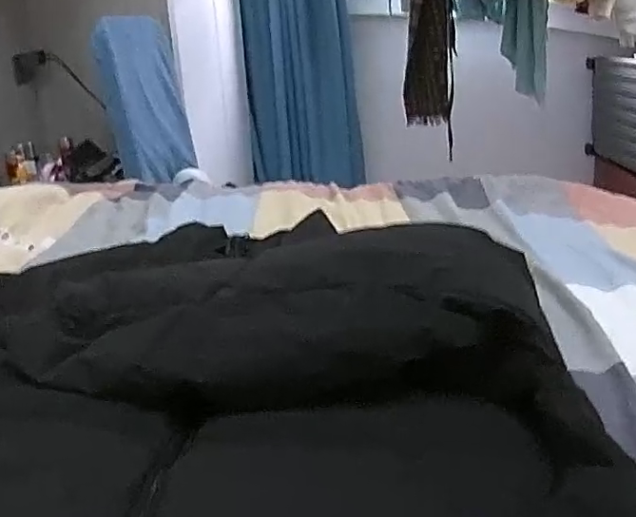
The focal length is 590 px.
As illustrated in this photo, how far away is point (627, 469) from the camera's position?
28.6 cm

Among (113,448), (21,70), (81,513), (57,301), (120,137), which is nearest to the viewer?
(81,513)

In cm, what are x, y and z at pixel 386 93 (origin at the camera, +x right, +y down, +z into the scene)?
(27.9, -65.9, 225.3)

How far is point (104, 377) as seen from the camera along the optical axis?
1.248 ft

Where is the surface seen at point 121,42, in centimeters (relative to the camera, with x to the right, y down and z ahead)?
(-39.3, -47.5, 113.5)

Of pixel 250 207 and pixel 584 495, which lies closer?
pixel 584 495

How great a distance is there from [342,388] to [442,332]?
7.4cm

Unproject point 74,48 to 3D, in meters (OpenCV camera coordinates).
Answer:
(-0.637, -0.608, 1.448)

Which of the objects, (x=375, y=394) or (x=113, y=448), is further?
(x=375, y=394)

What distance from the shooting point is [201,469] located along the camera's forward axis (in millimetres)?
315

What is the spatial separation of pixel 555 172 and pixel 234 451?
89.98 inches

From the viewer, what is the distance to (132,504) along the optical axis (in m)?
0.283

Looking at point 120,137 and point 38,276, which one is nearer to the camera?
point 38,276

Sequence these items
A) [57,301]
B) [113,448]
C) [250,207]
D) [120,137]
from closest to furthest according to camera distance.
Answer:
[113,448], [57,301], [250,207], [120,137]

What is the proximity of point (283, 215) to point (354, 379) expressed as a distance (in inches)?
19.70

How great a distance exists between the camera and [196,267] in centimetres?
48.2

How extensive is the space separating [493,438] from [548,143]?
218.1 centimetres

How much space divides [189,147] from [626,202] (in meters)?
1.033

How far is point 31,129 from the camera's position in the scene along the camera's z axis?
4.930ft

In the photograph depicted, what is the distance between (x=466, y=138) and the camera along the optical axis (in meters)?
2.299

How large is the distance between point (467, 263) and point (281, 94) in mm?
1887

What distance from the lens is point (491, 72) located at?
2184mm

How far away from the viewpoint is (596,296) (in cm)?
58.6
